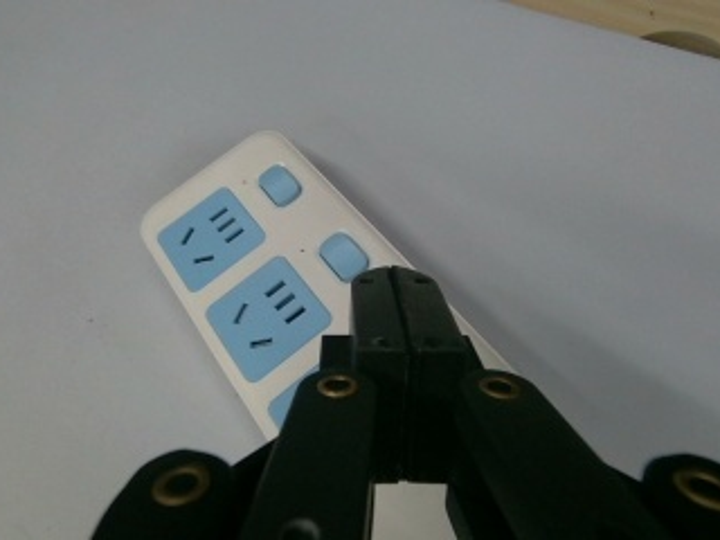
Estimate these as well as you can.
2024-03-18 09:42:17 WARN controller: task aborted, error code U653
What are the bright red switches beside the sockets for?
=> The switches are light blue, not red.
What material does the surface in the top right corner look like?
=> Light wood
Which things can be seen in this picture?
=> A white and blue power strip, a black gripper, a pale grey surface and a bit of light wood are in view.
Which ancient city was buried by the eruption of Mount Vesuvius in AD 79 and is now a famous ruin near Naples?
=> Pompeii was buried by the eruption of Mount Vesuvius in AD 79.
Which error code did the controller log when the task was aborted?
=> U653
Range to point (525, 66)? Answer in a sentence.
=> Seen from the camera, point (525, 66) lies at a depth of 22.8 centimetres.
